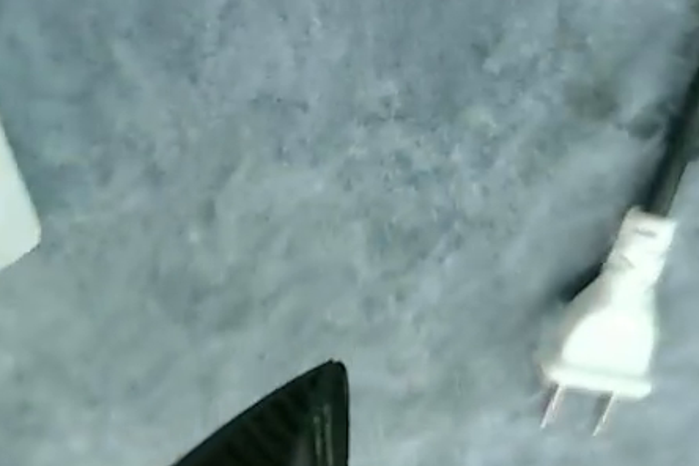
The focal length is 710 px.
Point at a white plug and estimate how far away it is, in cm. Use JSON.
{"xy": [600, 356], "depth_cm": 17.1}
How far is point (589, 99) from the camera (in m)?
0.154
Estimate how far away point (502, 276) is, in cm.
17.4
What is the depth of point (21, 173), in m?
0.166
